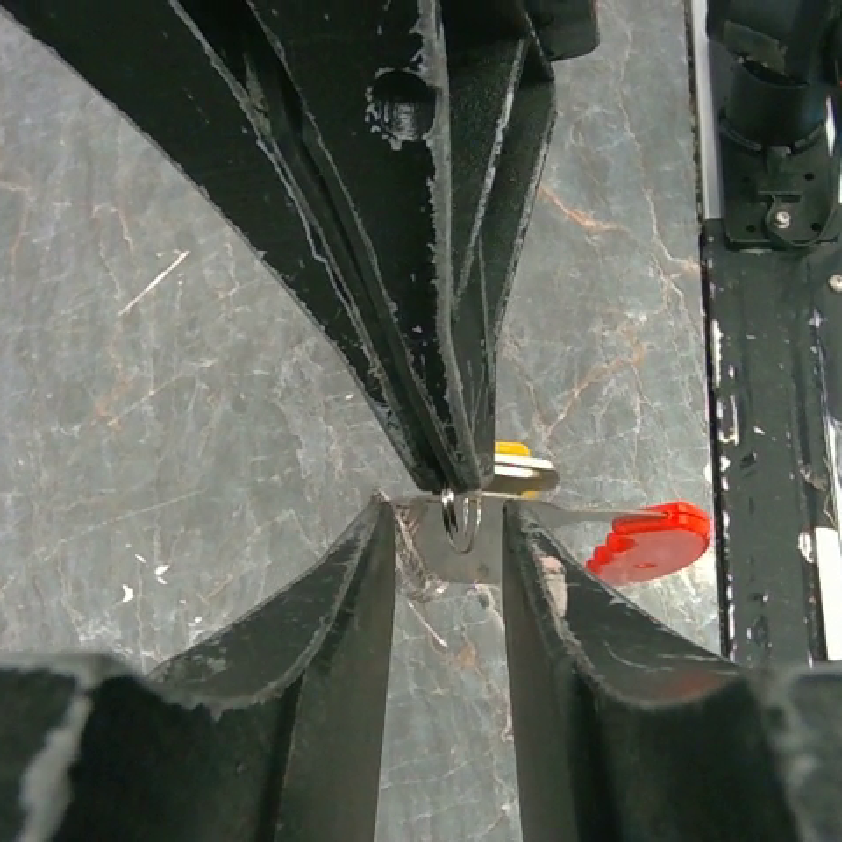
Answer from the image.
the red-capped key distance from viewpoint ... 19.4 cm
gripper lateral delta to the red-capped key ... right by 5.3 cm
